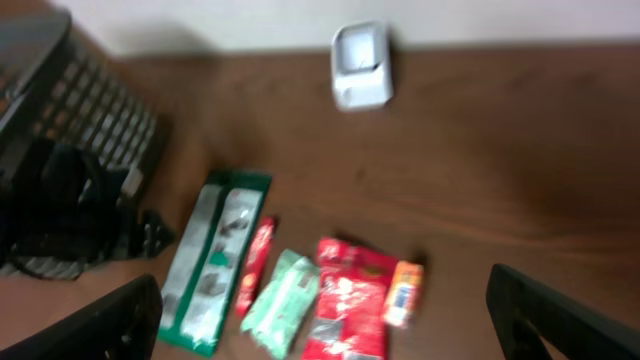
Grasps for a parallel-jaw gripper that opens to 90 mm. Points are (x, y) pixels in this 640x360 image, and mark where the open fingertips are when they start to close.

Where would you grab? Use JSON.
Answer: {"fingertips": [[386, 289], [425, 303]]}

